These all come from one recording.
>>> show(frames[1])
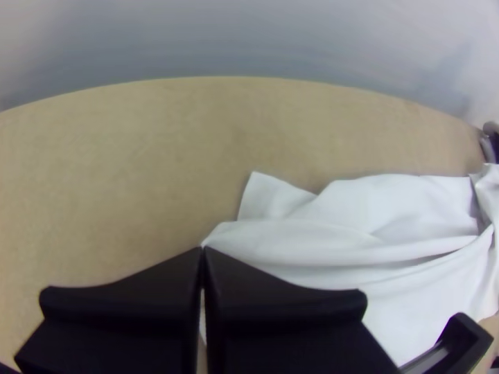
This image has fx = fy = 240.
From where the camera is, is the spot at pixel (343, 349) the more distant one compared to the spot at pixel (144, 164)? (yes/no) No.
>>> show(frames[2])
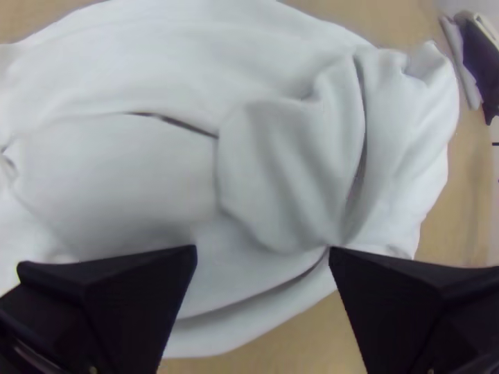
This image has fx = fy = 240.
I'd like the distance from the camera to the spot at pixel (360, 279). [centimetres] 8.1 centimetres.
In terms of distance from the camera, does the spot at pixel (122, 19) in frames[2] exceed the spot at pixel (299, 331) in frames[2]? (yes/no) No.
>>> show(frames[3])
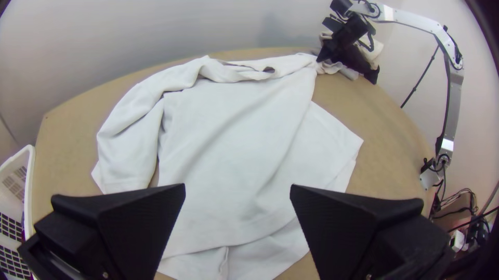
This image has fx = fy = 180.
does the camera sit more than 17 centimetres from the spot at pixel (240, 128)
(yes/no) Yes.
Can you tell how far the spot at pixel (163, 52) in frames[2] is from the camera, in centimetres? 13.2 centimetres.
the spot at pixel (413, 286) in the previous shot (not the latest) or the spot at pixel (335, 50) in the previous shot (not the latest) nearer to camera The spot at pixel (413, 286) in the previous shot (not the latest).
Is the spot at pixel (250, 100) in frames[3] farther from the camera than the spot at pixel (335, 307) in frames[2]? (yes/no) Yes.
